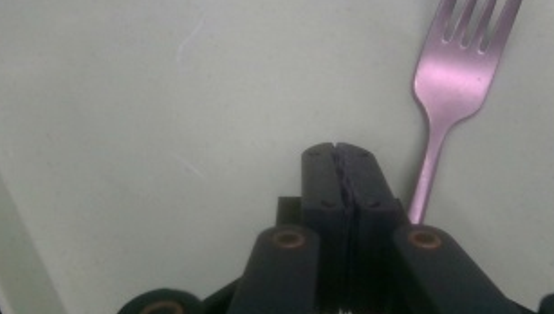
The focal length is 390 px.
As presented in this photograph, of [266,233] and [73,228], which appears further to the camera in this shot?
[73,228]

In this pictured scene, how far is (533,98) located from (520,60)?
13 millimetres

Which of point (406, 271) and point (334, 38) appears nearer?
point (406, 271)

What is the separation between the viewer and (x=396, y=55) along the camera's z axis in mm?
127

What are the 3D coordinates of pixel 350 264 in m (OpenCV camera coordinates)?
(0.015, 0.021, 0.077)

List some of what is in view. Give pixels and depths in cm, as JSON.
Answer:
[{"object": "metal fork", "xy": [461, 67], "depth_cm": 12.2}]

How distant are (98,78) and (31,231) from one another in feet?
0.181

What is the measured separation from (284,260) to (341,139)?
66 mm

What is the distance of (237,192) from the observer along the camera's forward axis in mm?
126

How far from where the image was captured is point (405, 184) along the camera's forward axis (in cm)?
12.0

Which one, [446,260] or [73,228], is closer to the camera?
[446,260]

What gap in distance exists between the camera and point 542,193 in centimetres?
11.4

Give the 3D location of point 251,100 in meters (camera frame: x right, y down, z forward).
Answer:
(-0.008, -0.019, 0.131)

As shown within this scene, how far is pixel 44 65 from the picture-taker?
14.2cm

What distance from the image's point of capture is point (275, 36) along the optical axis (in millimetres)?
133

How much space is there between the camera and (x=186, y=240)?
12.6 cm

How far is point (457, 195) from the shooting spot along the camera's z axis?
117mm

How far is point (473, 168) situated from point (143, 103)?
109 mm
